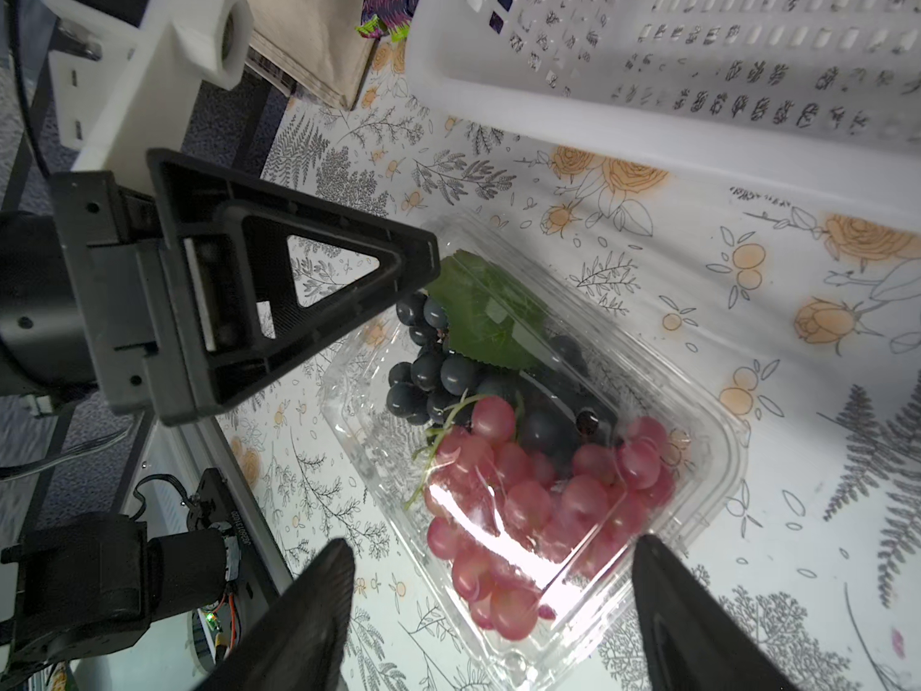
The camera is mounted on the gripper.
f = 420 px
To grasp the container at (608, 380), the jaws have to slide right.
In the gripper's frame, the white basket at (818, 76) sits relative to its pointing line, up or down, at 9.7 cm up.
The in-plane displacement between the gripper axis and the leaf at (908, 282) amounts to 15.6 cm to the right and 3.2 cm up.
To be level with the container at (608, 380), the gripper must still advance 11.9 cm.
